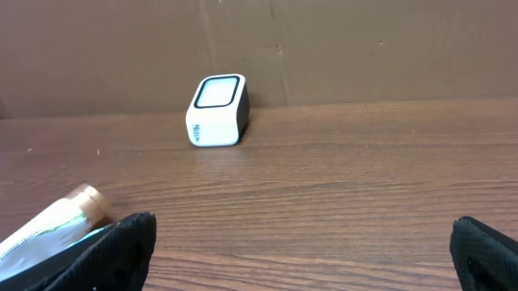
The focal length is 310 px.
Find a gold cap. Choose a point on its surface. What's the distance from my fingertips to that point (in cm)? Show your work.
Where the fingertips would meet: pixel (302, 231), depth ≈ 9.5 cm
Gold cap: pixel (87, 198), depth ≈ 35.4 cm
Ahead = object depth - fingertip depth = 35.4 - 9.5 = 25.9 cm
Right of the fingertips ≈ -24.7 cm
Down from the fingertips ≈ 5.9 cm
Straight-line distance = sqrt(ahead^2 + right^2 + down^2) = sqrt(25.9^2 + (-24.7)^2 + 5.9^2) = 36.3 cm
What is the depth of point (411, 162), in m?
0.432
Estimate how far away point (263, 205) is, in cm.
38.6
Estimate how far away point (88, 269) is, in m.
0.068
